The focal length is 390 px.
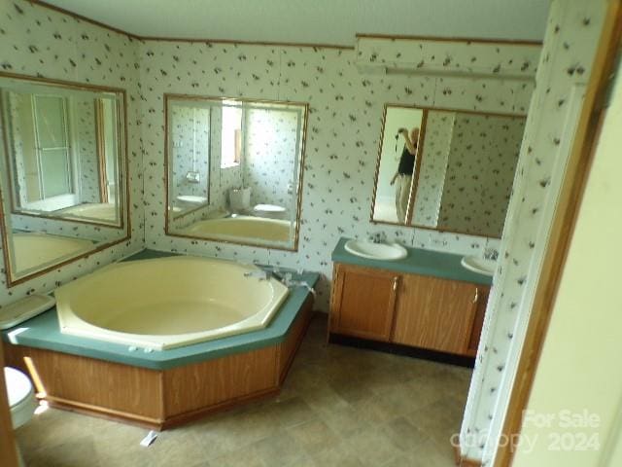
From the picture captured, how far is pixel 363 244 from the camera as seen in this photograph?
321 centimetres

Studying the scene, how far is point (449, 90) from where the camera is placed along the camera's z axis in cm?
284

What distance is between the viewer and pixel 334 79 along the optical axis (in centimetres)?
300

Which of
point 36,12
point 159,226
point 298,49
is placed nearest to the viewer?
point 36,12

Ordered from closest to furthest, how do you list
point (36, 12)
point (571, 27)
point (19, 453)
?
point (571, 27), point (19, 453), point (36, 12)

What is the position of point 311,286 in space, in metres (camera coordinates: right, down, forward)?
(0.00, 0.42, 3.12)

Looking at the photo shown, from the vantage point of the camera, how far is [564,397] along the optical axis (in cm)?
58

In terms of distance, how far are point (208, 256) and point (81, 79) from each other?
1680 mm

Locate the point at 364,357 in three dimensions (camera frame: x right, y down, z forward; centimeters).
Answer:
(42, 95, 301)

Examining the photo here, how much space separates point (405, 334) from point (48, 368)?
7.63 ft

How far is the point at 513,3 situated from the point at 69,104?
2.77m

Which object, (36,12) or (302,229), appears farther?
(302,229)

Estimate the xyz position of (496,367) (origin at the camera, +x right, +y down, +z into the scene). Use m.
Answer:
(0.90, 0.65, 1.90)

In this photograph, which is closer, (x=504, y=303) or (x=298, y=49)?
(x=504, y=303)

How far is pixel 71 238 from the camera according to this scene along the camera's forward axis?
2.90 meters

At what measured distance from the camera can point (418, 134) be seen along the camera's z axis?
300 cm

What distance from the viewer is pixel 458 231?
3090mm

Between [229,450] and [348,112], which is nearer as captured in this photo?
[229,450]

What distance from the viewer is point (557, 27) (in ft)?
5.02

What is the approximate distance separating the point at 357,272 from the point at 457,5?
5.81ft

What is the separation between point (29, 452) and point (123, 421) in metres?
0.43

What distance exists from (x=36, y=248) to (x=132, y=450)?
58.4 inches

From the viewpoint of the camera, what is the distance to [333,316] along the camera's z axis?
3053 mm
